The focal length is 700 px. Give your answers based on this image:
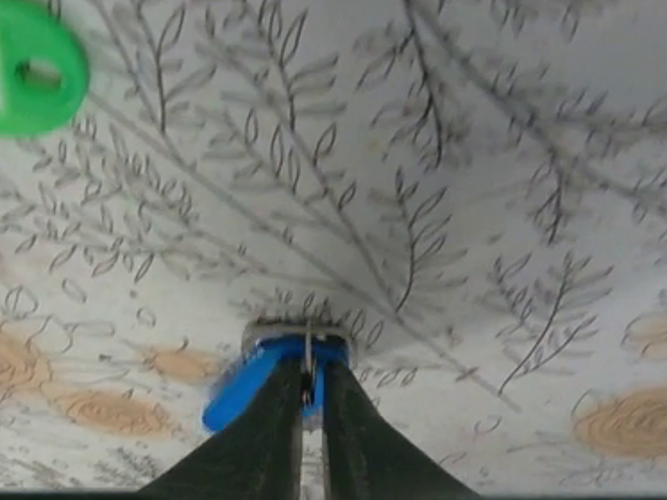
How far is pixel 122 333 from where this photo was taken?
0.150 m

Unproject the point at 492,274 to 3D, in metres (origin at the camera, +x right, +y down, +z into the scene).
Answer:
(0.028, 0.004, 0.127)

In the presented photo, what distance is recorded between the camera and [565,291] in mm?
130

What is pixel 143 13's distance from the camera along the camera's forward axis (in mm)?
88

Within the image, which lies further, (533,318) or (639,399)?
(639,399)

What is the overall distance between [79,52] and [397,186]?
50 millimetres

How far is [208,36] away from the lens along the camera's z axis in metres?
0.090

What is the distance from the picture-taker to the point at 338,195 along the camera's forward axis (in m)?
0.112

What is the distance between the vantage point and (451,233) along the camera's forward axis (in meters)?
0.118

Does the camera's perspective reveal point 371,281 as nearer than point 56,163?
No

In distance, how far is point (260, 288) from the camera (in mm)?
134

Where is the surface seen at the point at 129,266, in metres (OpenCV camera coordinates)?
(-0.038, 0.003, 0.131)

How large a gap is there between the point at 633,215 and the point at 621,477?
118 mm

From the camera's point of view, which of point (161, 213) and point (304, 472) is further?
point (304, 472)

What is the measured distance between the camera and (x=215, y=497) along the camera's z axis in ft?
0.239

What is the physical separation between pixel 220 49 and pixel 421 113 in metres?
0.028
